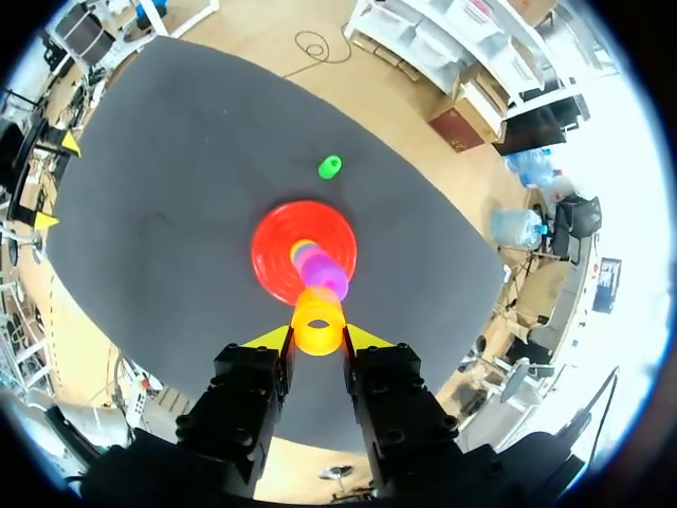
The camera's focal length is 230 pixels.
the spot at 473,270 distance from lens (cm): 45.5
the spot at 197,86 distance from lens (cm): 30.1
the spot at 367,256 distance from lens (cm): 39.7
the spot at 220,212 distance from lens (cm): 34.1
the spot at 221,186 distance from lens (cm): 33.8
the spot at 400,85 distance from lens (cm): 114.0
